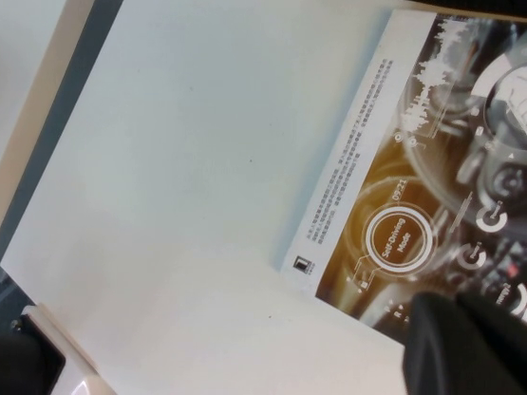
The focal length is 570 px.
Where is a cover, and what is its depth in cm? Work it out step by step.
Location: (416, 210)
Opposite edges: (404, 10), (404, 331)
Span in the image = 331 - 10 = 321 px
Real span ≈ 19.9 cm
Depth = focal length · real span / span in the image = 570 · 19.9 / 321 = 35.3 cm
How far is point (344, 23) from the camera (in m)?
0.403
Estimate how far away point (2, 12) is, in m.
0.728
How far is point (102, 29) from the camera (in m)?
0.685
